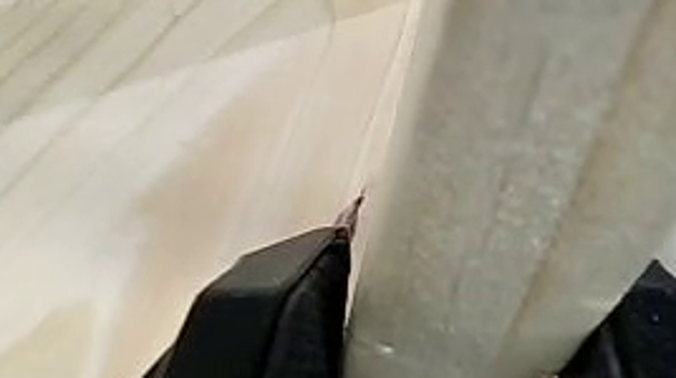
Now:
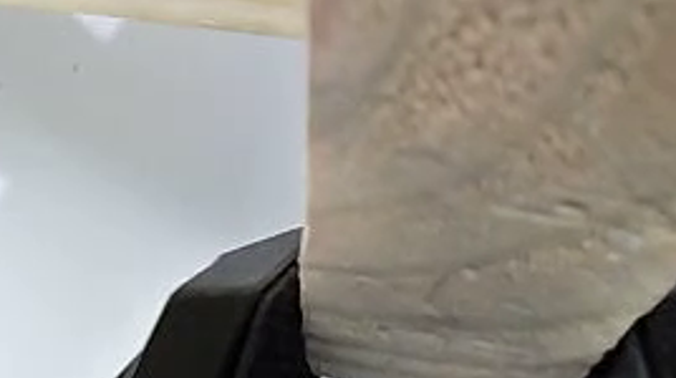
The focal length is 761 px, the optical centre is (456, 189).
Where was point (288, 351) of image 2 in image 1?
on the gripper
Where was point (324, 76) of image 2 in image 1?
moved
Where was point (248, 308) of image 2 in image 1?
on the gripper
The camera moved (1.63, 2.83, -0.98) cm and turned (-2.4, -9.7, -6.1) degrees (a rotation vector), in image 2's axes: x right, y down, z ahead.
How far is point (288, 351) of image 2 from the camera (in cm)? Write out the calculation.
In image 1: it moves with the camera, so can't triangulate
Depth by eye: about 7.5 cm
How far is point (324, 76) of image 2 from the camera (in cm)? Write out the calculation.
In image 1: it moved, so can't triangulate
Depth by eye: about 5.8 cm
